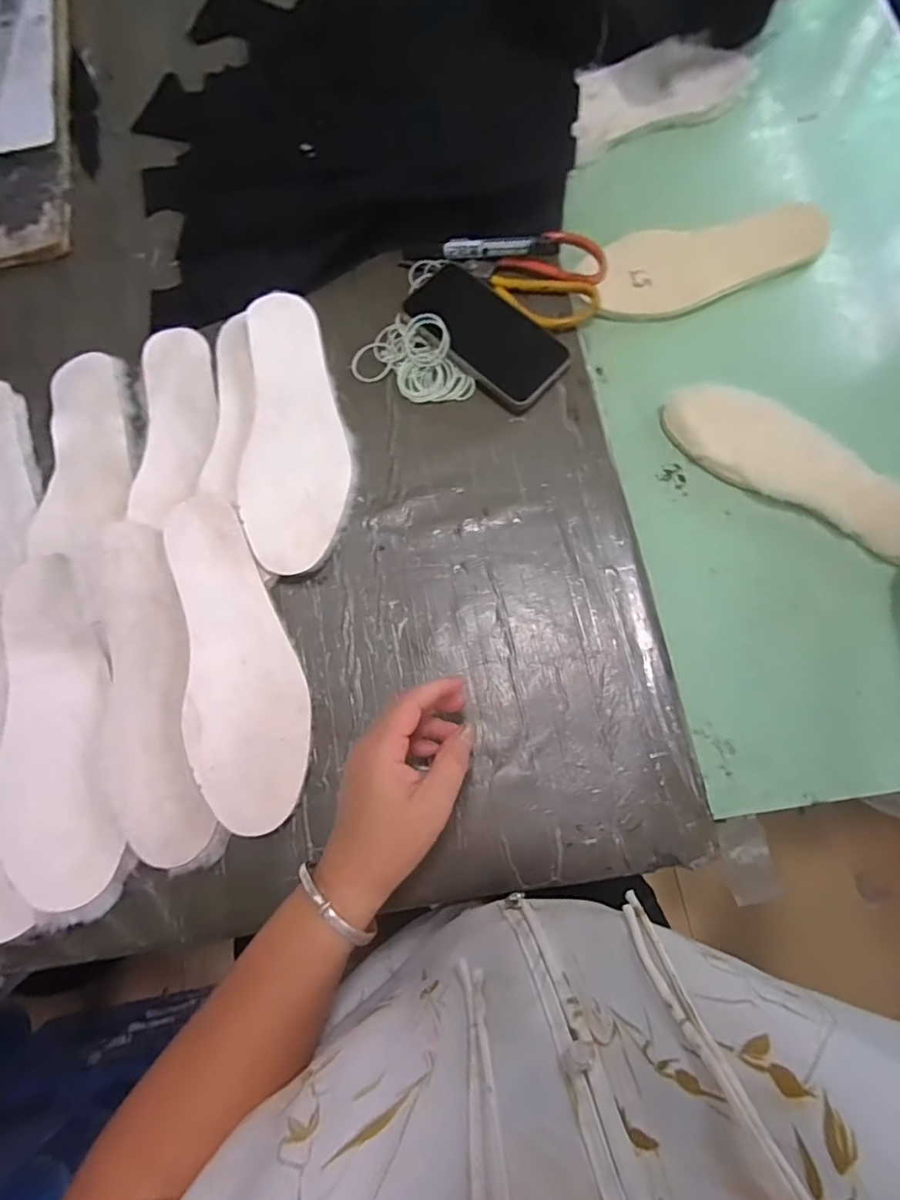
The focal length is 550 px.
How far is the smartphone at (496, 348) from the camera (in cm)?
50.2
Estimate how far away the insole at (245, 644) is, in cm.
43.0
